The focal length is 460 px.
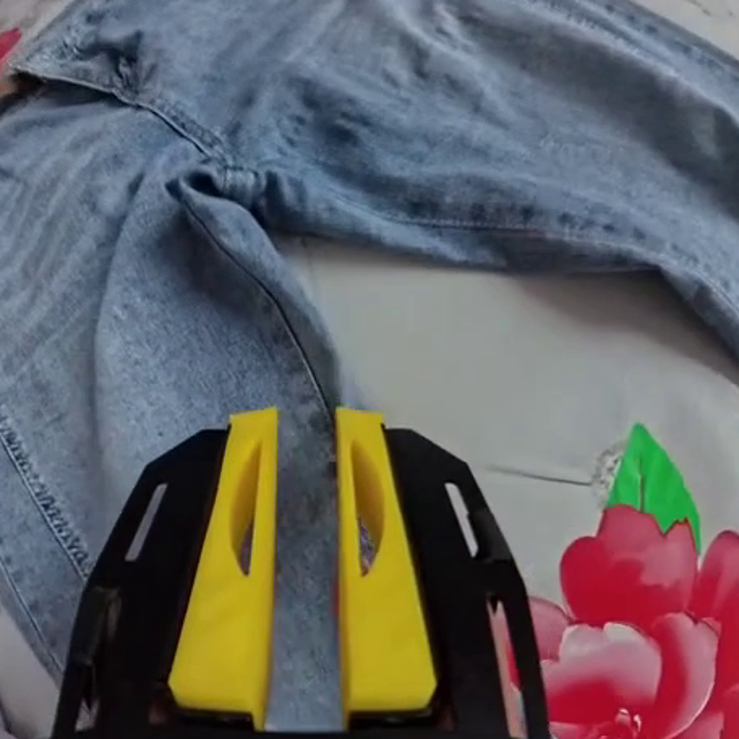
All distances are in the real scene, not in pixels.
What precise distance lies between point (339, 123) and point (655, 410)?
21.5cm

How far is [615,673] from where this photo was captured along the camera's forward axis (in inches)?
6.36

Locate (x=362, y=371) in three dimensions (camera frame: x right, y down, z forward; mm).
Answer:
(-3, 1, 207)

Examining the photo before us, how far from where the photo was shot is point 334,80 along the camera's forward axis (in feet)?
0.83

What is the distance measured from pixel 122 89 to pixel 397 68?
0.20 metres

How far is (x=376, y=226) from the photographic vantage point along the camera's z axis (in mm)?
221

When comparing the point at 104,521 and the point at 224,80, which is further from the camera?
the point at 224,80

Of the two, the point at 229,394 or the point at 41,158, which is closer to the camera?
the point at 229,394

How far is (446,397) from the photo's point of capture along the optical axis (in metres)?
0.20

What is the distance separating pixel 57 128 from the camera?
28.1cm

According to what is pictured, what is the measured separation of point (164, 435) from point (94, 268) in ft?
0.40

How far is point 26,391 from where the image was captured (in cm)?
23.0

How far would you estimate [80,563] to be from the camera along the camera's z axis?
0.19 meters

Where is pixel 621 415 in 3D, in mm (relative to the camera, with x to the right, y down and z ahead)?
(112, 17, 190)

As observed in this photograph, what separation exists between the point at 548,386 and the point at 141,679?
187mm

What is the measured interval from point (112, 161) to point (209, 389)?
18.4 centimetres

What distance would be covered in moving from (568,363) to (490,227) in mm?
72

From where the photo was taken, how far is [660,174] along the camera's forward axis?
0.21 m

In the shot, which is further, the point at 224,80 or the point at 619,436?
the point at 224,80

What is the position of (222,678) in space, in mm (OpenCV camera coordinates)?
(-20, 44, 54)

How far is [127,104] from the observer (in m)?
0.27
